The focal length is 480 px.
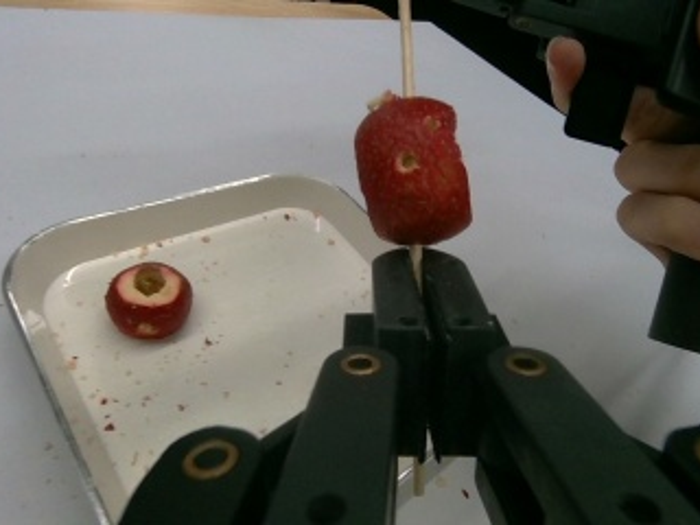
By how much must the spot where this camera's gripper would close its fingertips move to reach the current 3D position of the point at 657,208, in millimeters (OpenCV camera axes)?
(76, -22, 23)

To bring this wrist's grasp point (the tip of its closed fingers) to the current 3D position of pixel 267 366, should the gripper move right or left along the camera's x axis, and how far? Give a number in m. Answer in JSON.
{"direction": "left", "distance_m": 0.045}

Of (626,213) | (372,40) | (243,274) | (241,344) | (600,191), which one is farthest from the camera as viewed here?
(372,40)

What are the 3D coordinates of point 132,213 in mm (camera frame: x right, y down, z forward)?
(-91, -21, 201)

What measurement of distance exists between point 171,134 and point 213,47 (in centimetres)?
13.3

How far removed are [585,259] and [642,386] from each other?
0.307 ft

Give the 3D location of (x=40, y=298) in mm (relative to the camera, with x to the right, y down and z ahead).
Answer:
(-115, 13, 178)

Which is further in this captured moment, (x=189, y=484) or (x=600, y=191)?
(x=600, y=191)

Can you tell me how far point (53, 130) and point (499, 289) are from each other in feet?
0.830

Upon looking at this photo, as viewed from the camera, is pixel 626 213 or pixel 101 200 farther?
pixel 101 200

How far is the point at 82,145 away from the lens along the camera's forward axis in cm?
24.9

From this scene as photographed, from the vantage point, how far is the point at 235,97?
32.5 centimetres

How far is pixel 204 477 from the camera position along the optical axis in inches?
2.14

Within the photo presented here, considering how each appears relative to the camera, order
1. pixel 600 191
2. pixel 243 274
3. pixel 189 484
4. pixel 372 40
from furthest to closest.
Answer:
1. pixel 372 40
2. pixel 600 191
3. pixel 243 274
4. pixel 189 484

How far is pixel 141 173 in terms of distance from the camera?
0.246 m

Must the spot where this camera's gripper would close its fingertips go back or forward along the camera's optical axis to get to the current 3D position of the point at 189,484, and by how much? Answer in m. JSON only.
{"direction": "back", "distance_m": 0.059}

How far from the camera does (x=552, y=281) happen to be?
0.274 metres

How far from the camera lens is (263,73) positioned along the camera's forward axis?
0.363m

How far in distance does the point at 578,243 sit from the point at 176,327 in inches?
10.10

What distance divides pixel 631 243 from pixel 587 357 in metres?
0.135

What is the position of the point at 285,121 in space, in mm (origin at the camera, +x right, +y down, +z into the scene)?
(-43, -95, 320)

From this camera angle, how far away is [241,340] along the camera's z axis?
0.188 metres

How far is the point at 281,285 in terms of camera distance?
0.213 meters

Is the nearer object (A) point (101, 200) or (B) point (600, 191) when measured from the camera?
(A) point (101, 200)

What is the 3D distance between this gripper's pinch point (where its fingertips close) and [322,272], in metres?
0.117

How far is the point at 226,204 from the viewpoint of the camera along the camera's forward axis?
22.9 cm

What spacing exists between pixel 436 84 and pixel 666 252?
34.4 cm
